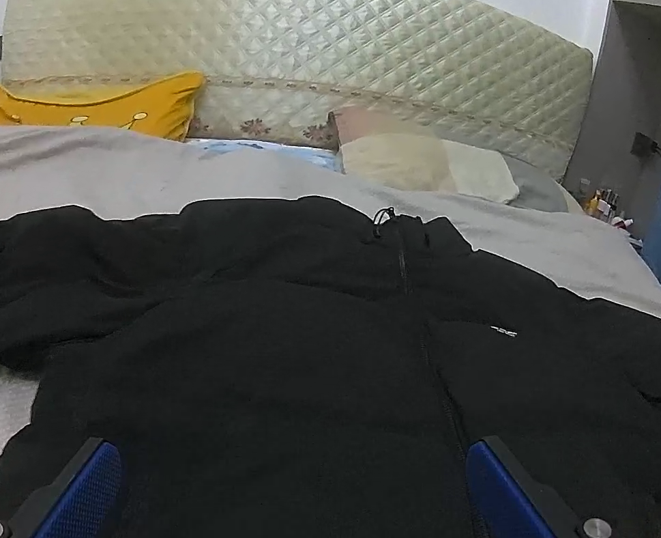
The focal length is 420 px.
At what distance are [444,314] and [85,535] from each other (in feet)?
1.277

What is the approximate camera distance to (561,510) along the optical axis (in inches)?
2.75

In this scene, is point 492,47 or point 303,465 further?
point 492,47

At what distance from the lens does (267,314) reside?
34.1 centimetres

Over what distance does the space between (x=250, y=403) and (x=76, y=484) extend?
0.625 feet

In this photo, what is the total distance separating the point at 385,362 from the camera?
32.0cm

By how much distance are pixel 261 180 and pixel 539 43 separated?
3.131 ft

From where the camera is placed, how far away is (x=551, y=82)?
1054mm

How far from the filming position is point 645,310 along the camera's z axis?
61.7 centimetres

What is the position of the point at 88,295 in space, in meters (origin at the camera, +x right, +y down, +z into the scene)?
(-0.203, 0.018, 0.313)

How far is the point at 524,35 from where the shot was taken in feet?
3.231

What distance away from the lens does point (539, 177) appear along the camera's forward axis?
977 millimetres

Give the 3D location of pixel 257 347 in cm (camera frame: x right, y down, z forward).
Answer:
(-5.4, 5.8, 30.5)

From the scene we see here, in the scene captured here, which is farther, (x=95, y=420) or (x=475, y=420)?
(x=475, y=420)

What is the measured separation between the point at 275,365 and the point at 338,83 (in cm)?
93.3

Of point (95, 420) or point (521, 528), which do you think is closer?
point (521, 528)

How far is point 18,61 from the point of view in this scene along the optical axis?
2.763ft

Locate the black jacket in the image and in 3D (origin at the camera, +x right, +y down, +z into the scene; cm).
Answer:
(301, 375), at (-2.0, 7.5, 29.0)
